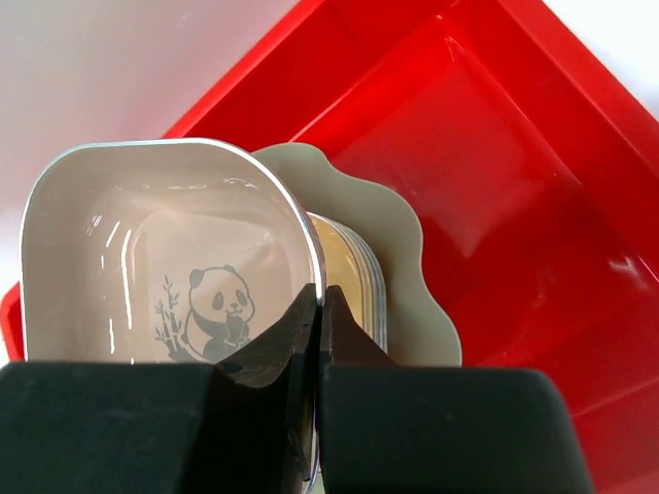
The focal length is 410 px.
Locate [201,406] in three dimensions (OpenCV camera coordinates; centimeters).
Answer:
(-1.1, 1.3, 3.3)

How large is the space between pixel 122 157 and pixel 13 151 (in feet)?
0.692

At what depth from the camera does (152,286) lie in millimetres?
187

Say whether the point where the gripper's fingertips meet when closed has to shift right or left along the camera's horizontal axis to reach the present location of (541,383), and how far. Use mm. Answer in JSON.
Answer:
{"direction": "right", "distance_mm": 23}

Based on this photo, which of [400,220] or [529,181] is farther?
[529,181]

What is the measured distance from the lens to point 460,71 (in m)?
0.261

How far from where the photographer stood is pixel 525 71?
208 mm

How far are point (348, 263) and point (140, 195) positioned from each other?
10.4 centimetres

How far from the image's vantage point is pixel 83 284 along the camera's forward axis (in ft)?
0.605

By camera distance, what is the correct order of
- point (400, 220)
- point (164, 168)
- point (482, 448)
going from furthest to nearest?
point (400, 220) > point (164, 168) > point (482, 448)

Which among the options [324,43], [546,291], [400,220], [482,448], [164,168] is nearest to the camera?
[482,448]

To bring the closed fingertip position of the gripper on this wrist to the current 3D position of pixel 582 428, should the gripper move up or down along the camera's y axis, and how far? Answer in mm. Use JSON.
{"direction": "down", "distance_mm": 78}

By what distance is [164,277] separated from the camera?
186 mm

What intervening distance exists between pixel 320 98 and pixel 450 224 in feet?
0.420

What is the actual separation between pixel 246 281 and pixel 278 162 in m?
0.092

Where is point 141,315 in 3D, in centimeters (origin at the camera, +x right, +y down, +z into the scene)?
(-9.3, 3.4, 18.9)

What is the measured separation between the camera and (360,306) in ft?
0.663

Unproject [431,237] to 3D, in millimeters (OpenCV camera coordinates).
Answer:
(60, -4, 261)

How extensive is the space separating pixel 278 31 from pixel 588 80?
165 mm

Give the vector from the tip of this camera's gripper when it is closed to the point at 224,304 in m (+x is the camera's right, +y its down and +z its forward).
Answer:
(-0.044, 0.007, 0.028)

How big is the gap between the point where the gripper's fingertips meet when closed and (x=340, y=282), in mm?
60

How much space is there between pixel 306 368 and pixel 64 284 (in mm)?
152

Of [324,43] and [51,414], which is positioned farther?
[324,43]

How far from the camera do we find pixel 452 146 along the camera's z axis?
26.0cm

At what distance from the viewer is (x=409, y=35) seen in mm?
273

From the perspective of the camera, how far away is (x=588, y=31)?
23.6 cm
